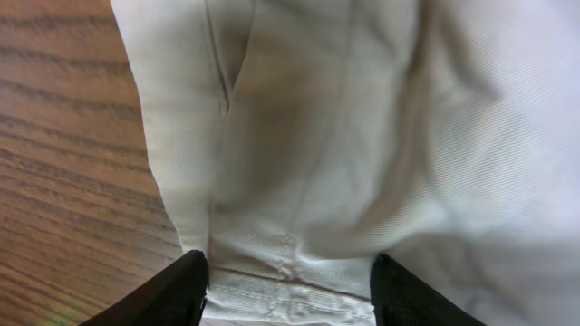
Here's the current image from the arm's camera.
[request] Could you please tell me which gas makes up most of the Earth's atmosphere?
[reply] Nitrogen makes up most of the Earth's atmosphere.
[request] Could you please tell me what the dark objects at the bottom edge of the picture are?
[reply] The gripper's fingertips
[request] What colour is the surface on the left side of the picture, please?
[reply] Brown
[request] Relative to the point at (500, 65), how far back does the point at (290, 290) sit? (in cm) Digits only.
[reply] 2.7
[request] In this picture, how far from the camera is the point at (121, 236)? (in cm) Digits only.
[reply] 10.8
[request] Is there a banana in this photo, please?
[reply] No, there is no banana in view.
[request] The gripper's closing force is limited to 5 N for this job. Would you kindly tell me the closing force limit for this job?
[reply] 5 N
